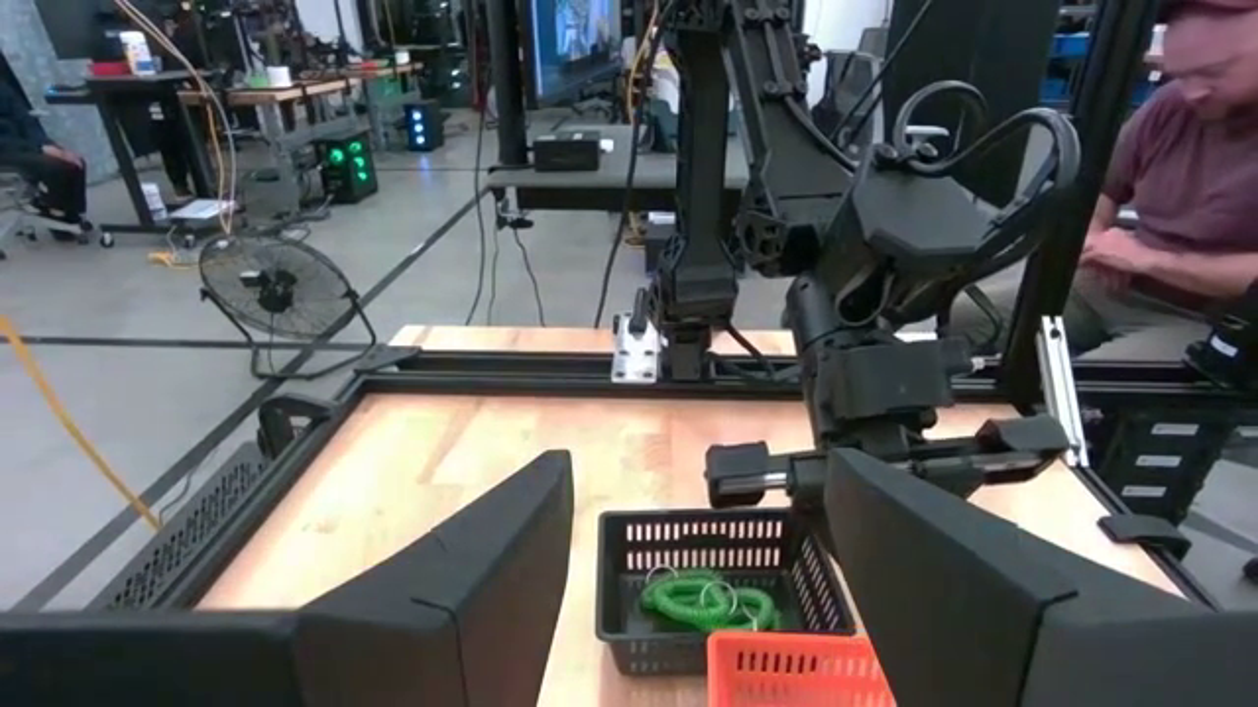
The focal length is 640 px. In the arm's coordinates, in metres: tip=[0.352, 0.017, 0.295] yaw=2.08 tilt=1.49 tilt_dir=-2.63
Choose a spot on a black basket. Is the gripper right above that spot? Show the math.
Black basket: at (677, 541)
Going straight down, the gripper lands: below the picture
Offset right in the picture ≈ 0.017 m
Offset up in the picture ≈ 0.286 m
Picture right, in the arm's axes = (cos(yaw), sin(yaw)) = (cos(2.08), sin(2.08)) = (-0.487, 0.873)
Picture up, in the arm's axes = (-sin(yaw), cos(yaw)) = (-0.873, -0.487)
Move = offset right * picture right + offset up * picture up = 0.017 * (-0.487, 0.873) + 0.286 * (-0.873, -0.487) = (-0.258, -0.124) m
New position = tip + move = (0.352, 0.017) + (-0.258, -0.124) = (0.094, -0.107) m
Length of the move = sqrt((-0.258)^2 + (-0.124)^2) = 0.286 m
Lined up (within 0.02 m)? 0.286 >= 0.02, so no
